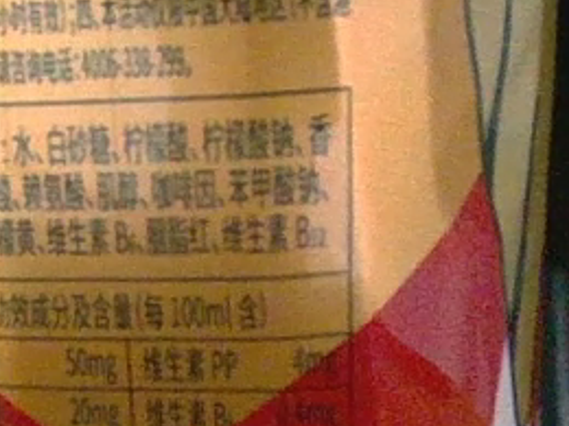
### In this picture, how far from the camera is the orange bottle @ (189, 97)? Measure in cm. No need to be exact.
The orange bottle @ (189, 97) sits about 6 centimetres away.

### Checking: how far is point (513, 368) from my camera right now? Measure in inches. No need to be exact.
It's 3 inches away.

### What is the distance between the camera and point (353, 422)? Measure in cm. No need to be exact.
Point (353, 422) sits about 6 centimetres away.

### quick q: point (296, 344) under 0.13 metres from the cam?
yep

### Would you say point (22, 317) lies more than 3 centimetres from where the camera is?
yep

